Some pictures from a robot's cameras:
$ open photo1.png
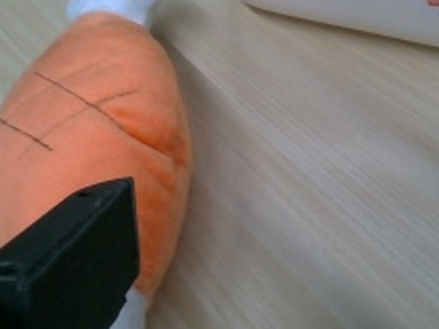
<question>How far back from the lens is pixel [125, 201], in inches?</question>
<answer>Looks like 3.5 in.</answer>
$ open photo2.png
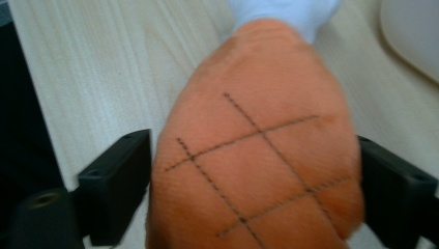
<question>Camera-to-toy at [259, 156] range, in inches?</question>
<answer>Depth: 2.7 in.</answer>
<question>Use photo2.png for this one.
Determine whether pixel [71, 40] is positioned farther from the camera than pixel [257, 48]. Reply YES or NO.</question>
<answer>YES</answer>
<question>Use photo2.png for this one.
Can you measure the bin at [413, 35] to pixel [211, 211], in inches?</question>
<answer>That's roughly 5.0 in.</answer>
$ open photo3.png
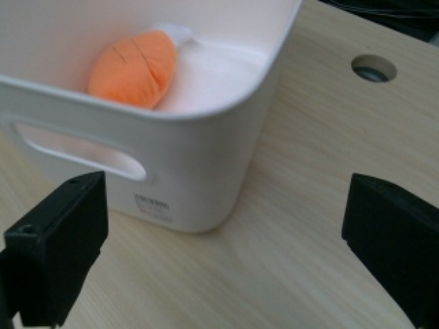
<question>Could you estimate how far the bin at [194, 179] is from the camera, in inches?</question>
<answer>About 6.2 in from the camera.</answer>
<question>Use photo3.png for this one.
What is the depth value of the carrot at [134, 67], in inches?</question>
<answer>Looks like 10.5 in.</answer>
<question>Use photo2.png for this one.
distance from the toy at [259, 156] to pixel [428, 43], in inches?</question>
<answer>The distance is about 4.3 in.</answer>
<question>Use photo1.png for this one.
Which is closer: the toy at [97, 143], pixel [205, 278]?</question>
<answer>That's the toy at [97, 143].</answer>
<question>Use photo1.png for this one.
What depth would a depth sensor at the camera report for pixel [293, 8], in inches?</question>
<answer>Roughly 7.7 in from the viewpoint.</answer>
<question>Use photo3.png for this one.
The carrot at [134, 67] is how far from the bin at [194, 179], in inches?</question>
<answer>I'd say 6.2 in.</answer>
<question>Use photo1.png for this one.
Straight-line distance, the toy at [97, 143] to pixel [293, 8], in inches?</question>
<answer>Estimated: 4.3 in.</answer>
